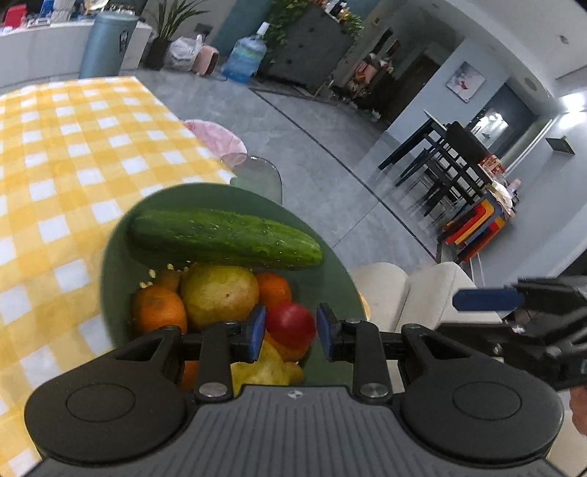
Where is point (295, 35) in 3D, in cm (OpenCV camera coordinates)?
(-0.1, -195.0, 200.9)

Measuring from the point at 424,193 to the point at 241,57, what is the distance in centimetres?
241.8

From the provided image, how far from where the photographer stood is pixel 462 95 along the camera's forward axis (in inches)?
118.94

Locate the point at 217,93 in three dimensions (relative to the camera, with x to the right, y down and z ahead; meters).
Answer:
(-0.535, -1.033, 1.618)

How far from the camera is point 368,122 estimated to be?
4029 mm

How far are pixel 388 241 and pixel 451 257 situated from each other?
0.870m

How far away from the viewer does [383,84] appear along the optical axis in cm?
446.2

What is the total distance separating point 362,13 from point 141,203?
4079mm

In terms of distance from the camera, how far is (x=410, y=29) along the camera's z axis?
3561 mm

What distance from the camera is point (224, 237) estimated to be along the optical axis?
0.181 metres

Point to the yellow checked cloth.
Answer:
(66,154)

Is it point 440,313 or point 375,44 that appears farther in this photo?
point 375,44

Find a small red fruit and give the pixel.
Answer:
(290,323)

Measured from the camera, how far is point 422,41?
409.4cm

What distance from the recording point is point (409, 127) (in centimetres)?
367.3

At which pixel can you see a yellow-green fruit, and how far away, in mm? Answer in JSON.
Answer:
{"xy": [218, 294], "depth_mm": 186}

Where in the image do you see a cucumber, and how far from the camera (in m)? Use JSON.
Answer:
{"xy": [226, 239], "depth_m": 0.182}

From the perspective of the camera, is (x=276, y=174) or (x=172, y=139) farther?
(x=276, y=174)

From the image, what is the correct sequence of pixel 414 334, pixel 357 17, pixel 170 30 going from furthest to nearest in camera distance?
pixel 357 17 > pixel 170 30 > pixel 414 334

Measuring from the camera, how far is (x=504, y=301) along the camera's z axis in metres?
0.162

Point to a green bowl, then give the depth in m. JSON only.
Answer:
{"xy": [117, 235], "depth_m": 0.141}

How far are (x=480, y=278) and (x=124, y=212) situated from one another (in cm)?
217.9
